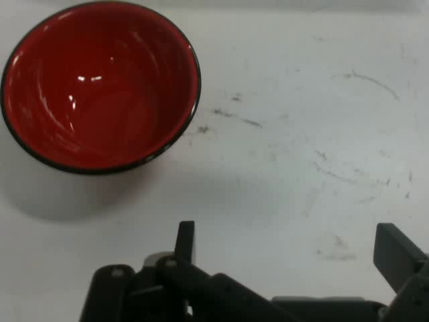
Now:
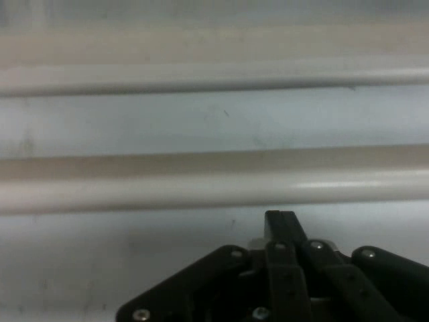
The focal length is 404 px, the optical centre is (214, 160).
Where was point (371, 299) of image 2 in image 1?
on the gripper
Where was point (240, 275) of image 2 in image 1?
moved
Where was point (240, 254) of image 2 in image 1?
on the gripper
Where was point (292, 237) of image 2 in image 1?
on the gripper
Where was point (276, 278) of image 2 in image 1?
on the gripper
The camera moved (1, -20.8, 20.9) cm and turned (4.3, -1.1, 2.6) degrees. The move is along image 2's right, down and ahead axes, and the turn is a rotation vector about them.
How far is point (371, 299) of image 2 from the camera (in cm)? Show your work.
In image 1: it moves with the camera, so can't triangulate
Depth by eye ≈ 9.9 cm
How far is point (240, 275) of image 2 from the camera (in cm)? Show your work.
In image 1: it moved, so can't triangulate
Depth by eye ≈ 12.6 cm
